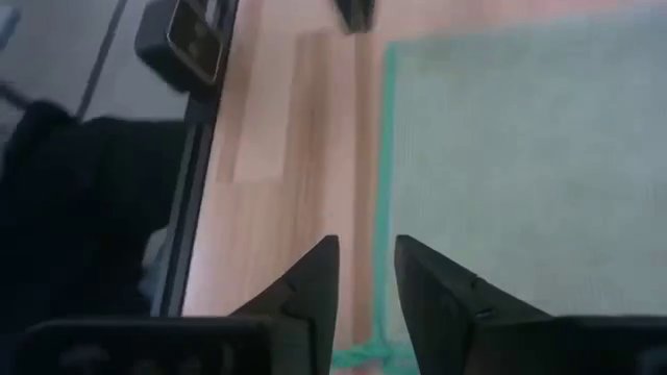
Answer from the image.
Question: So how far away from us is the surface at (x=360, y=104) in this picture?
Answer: 0.202 metres

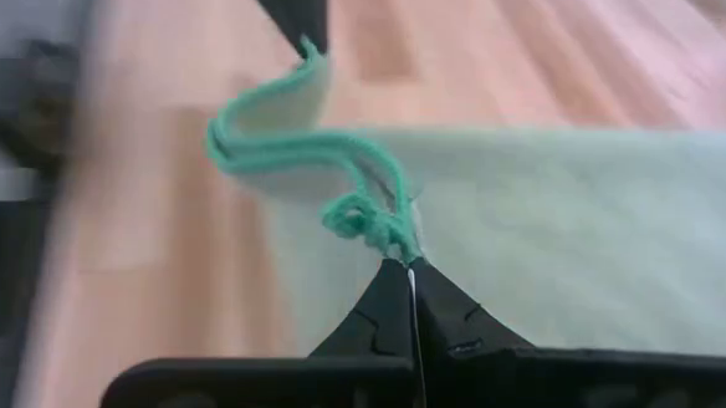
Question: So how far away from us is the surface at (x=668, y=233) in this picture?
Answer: 0.236 metres

